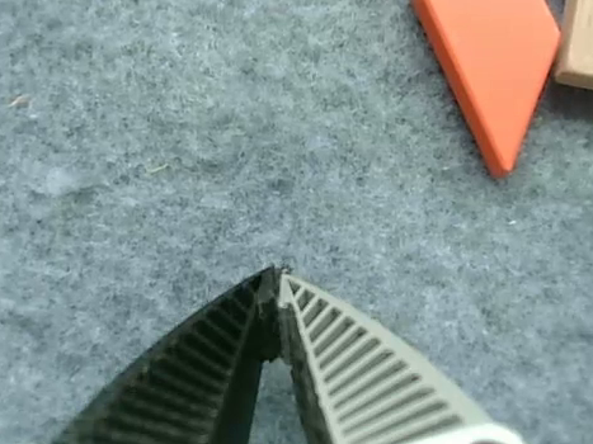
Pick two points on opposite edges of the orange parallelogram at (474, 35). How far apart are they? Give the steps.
True span ≈ 2.6 cm
Opposite edges: (435, 54), (545, 4)
Apparent span = √((545 − 435)² + (54 − 4)²) = 121 px
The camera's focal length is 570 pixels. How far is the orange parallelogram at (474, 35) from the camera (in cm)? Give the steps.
Distance from the camera = focal length × true span / apparent span = 570 × 2.6 / 121 = 12.2 cm
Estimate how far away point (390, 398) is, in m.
0.086
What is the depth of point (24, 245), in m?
0.140
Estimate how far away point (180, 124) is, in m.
0.138
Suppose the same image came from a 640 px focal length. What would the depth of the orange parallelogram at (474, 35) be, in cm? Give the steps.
Distance from the camera = focal length × true span / apparent span = 640 × 2.6 / 121 = 13.8 cm
